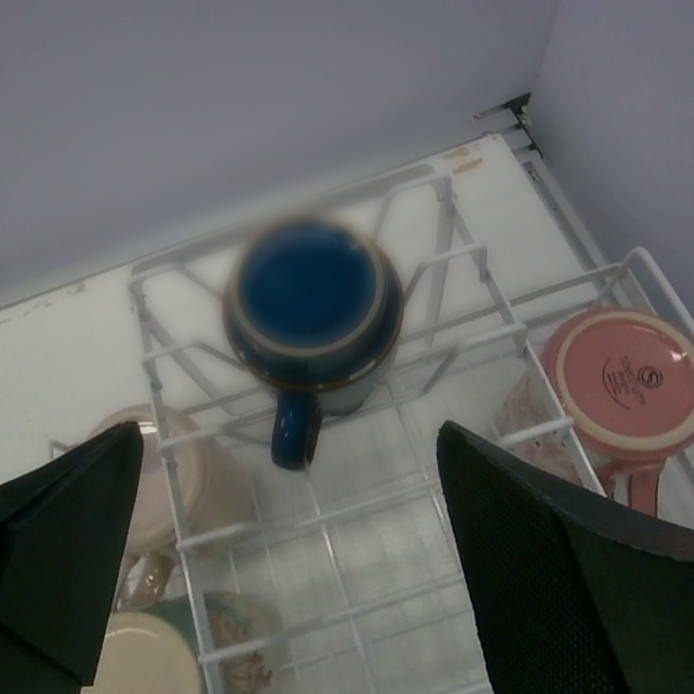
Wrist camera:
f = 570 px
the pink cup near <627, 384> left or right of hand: right
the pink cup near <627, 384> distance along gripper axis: 9.7cm
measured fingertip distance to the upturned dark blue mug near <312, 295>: 4.9cm
